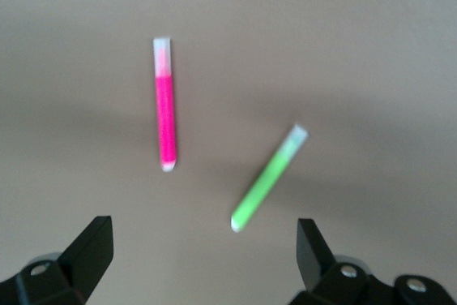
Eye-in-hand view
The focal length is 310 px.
the magenta-pink pen located at x=163, y=43 left/right of gripper	left
the green pen located at x=290, y=146 depth along approach from the fingertips	153 millimetres
the green pen located at x=290, y=146 L/R of the gripper	right
the magenta-pink pen located at x=163, y=43 forward offset from the jaw tips along the gripper's pointing direction	146 millimetres
